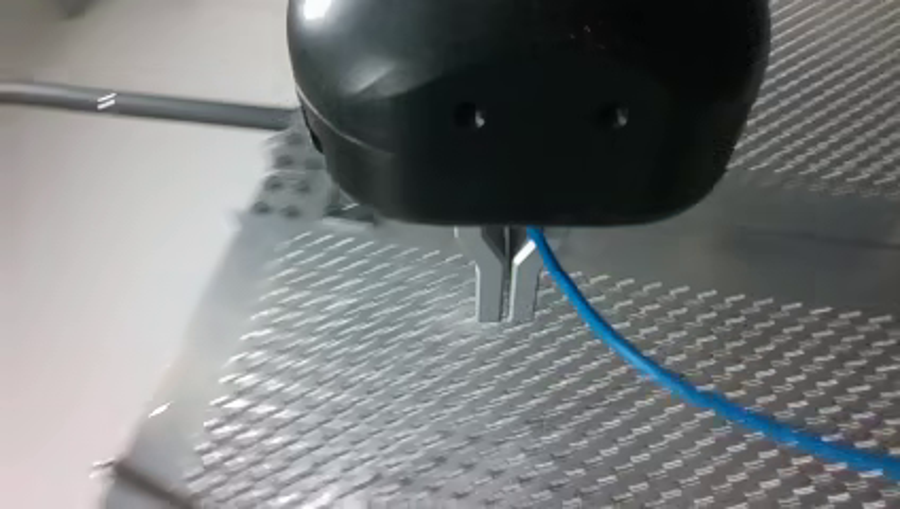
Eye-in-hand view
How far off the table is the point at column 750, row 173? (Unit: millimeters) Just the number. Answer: 0
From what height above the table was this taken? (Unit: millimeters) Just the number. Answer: 437
